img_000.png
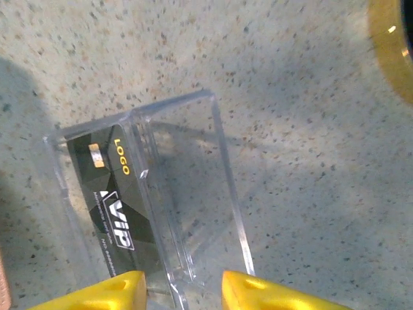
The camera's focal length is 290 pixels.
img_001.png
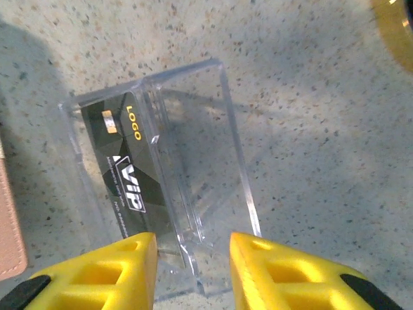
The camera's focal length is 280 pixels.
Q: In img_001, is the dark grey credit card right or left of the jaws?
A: Left.
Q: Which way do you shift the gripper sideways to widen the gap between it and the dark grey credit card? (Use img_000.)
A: Right.
